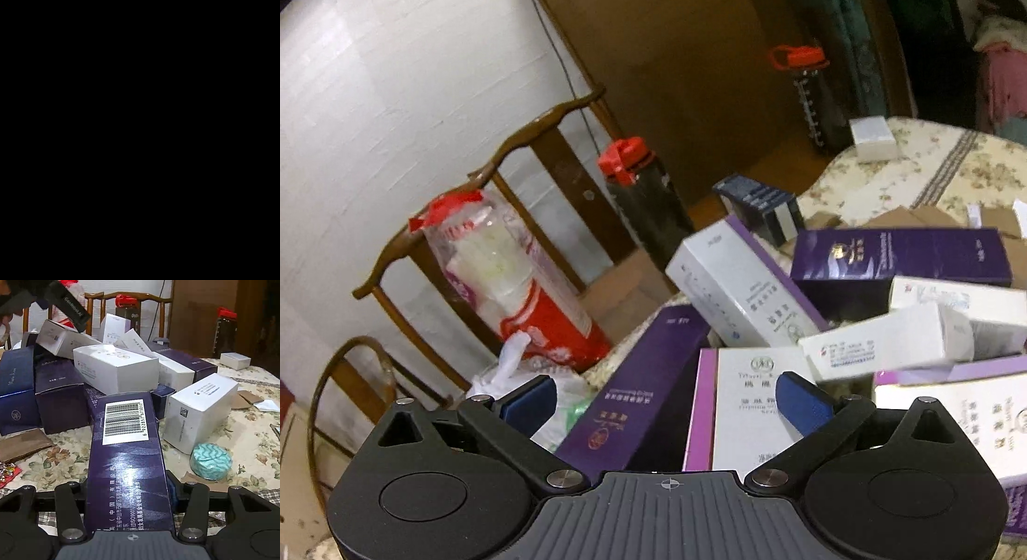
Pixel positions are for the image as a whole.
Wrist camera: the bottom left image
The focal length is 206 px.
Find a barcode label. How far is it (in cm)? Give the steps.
Position in the image: (126, 422)
Endpoints: (104, 424), (146, 419)
Apparent span = sqrt((146 - 104)^2 + (424 - 419)^2) = 42 px
Actual span: about 2.7 cm
Distance from the camera = focal length * actual span / apparent span = 206 * 2.7 / 42 = 13.2 cm
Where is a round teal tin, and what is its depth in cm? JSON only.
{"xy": [210, 461], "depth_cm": 18.5}
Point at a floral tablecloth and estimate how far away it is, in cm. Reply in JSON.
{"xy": [264, 455], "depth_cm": 21.9}
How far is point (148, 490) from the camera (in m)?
0.091
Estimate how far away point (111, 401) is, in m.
0.145
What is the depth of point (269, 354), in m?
0.826
